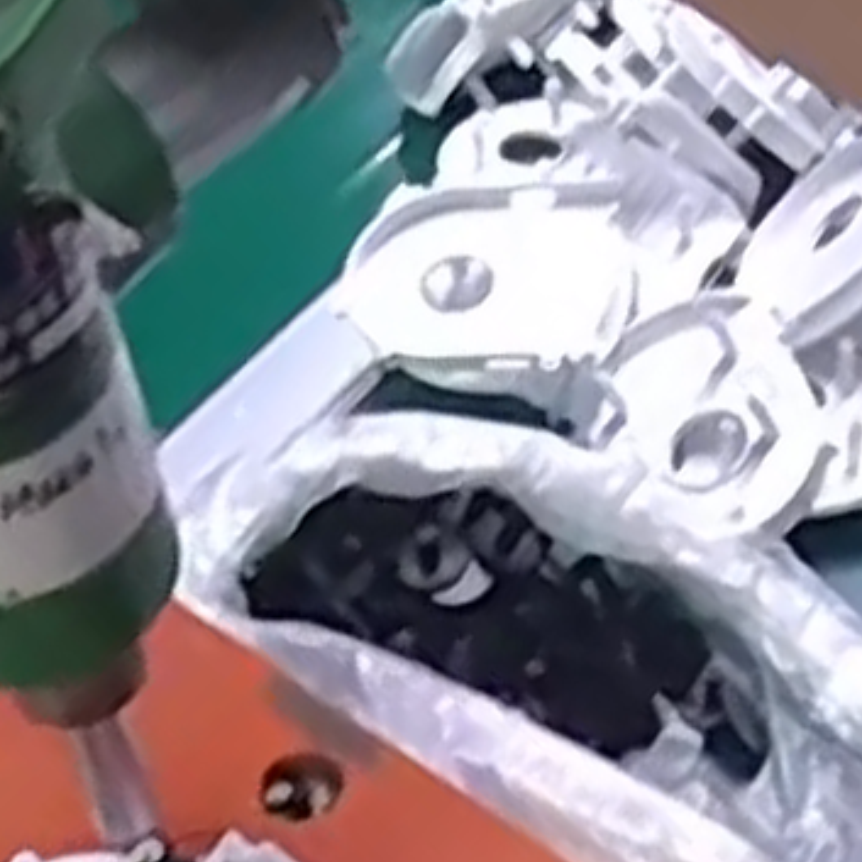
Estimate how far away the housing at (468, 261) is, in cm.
56.5
